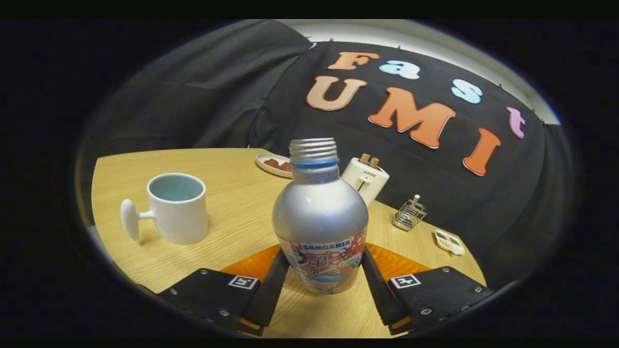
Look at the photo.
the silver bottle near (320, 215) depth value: 9.3 cm
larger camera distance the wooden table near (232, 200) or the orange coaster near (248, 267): the wooden table
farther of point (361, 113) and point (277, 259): point (361, 113)
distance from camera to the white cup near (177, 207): 13.8 cm
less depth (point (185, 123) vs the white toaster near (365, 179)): the white toaster near (365, 179)
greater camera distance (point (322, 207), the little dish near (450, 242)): the little dish near (450, 242)
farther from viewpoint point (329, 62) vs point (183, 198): point (329, 62)
